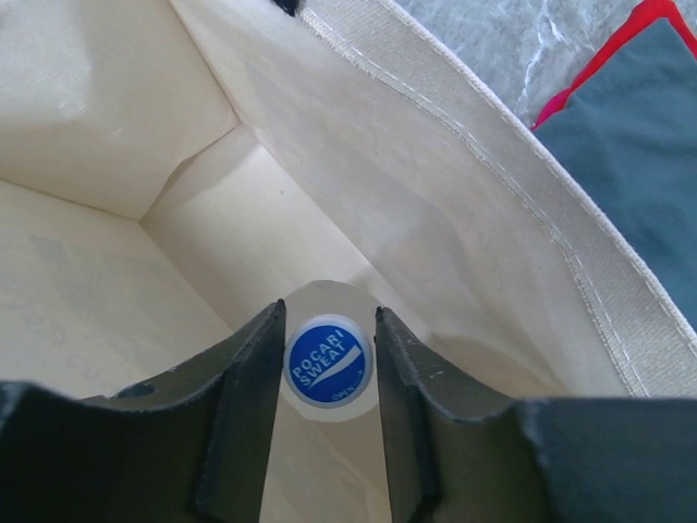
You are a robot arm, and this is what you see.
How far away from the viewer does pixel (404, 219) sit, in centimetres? I'd estimate 23.3 centimetres.
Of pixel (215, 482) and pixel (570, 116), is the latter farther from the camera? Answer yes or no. yes
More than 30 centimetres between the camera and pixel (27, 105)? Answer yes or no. no
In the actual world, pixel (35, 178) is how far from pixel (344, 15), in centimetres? Looks like 20.1 centimetres.
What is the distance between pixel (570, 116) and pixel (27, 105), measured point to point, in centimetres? Estimated: 33.1 centimetres.
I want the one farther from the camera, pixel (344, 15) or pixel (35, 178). Pixel (35, 178).
